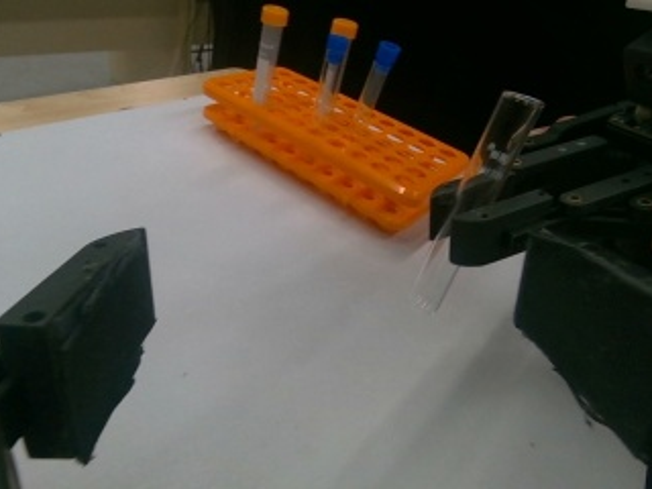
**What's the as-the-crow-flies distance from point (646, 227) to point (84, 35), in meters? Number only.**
1.753

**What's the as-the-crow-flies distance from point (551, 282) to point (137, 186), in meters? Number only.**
0.321

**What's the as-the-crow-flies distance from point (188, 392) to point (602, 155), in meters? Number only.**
0.227

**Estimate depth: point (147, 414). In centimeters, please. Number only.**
20.3

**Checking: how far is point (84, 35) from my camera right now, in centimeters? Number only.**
145.7

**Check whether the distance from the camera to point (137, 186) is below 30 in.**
Yep.

